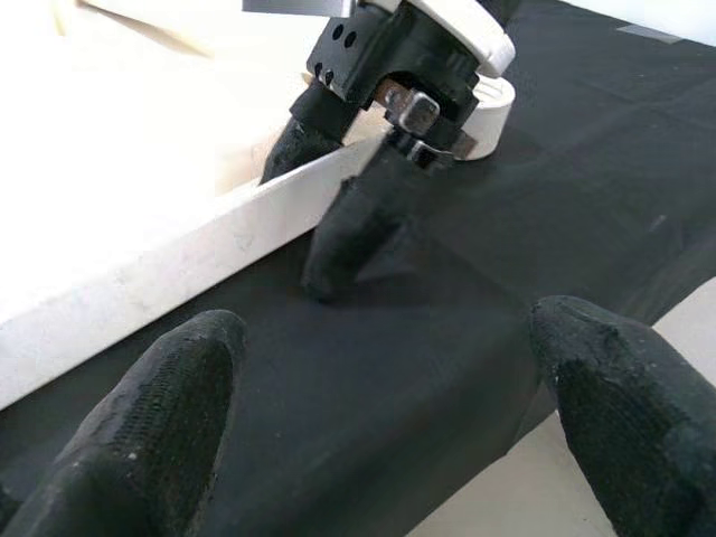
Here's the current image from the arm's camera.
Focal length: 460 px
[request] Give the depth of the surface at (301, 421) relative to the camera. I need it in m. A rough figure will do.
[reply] Close to 0.17 m.
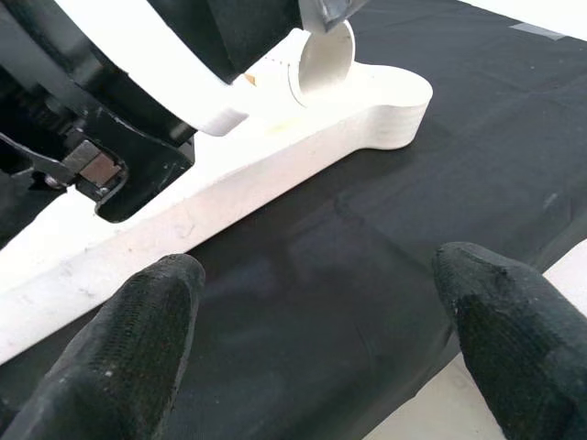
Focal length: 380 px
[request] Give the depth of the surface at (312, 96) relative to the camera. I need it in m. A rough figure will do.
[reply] Close to 0.26 m.
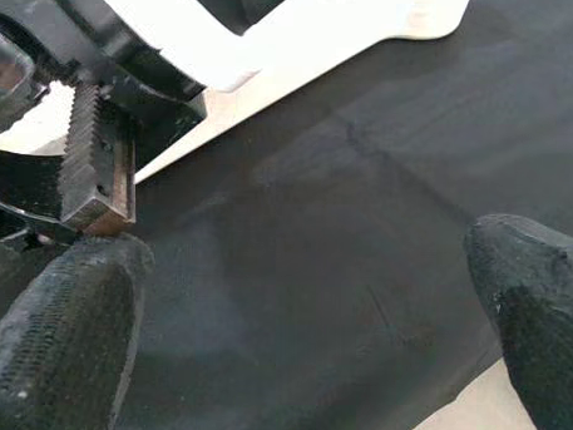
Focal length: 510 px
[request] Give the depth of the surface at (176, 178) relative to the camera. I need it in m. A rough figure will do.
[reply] Close to 0.23 m.
